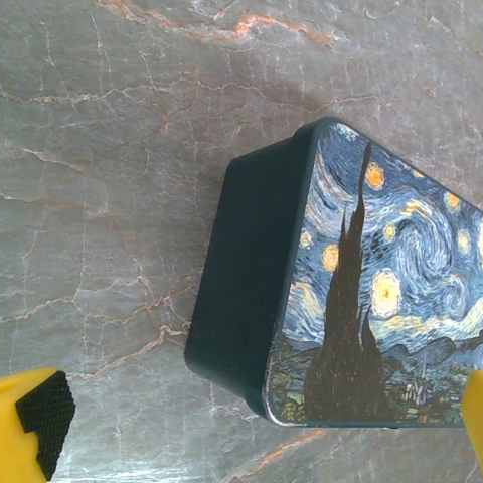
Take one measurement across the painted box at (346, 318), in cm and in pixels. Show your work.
Actual size ≈ 12.7 cm
Edge pixels: (321, 425), (386, 149)
Apparent size = √((386 − 321)² + (425 − 149)²) = 284 px
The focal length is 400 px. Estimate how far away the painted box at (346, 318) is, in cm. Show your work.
Distance from the camera = focal length × actual size / apparent size = 400 × 12.7 / 284 = 17.9 cm
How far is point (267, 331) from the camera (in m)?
0.151
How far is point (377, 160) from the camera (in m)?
0.185
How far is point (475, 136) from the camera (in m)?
0.396
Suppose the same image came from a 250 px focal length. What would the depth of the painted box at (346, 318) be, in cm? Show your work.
Distance from the camera = focal length × actual size / apparent size = 250 × 12.7 / 284 = 11.2 cm
